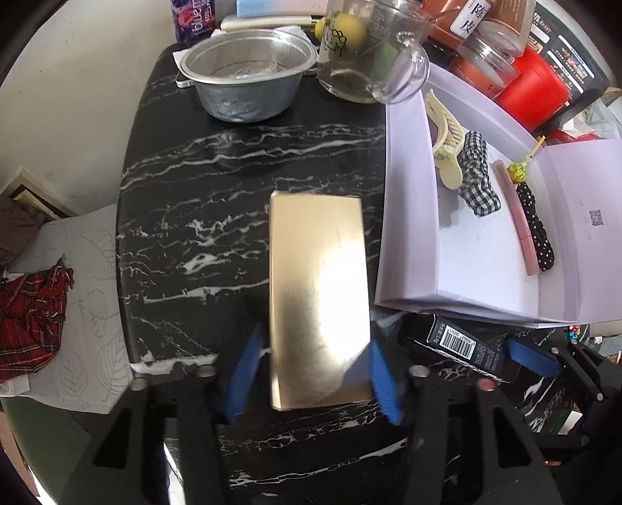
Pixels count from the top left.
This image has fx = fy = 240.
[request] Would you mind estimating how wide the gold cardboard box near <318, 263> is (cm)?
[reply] 4.3 cm
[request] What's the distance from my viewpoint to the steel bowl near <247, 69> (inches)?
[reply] 6.1 in
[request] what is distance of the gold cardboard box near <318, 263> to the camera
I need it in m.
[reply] 0.103 m
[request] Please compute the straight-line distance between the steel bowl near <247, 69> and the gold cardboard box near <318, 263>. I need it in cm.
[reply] 19.1 cm
